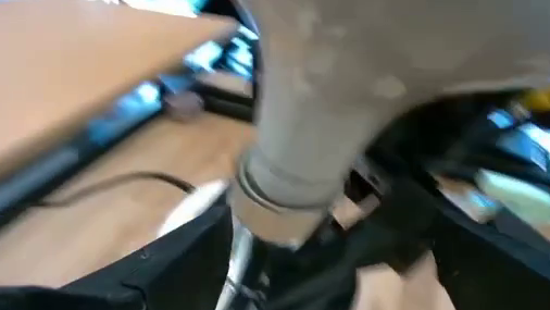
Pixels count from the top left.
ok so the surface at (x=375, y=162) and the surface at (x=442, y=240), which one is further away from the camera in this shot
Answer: the surface at (x=375, y=162)
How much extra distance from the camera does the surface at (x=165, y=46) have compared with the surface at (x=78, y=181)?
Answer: 307 mm
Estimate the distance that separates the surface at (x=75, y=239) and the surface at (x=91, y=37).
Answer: 589 mm
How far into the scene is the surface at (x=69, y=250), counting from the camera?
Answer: 464 mm
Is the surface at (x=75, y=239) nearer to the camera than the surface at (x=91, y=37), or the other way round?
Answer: the surface at (x=75, y=239)
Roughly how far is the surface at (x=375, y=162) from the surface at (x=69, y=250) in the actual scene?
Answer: 440 mm
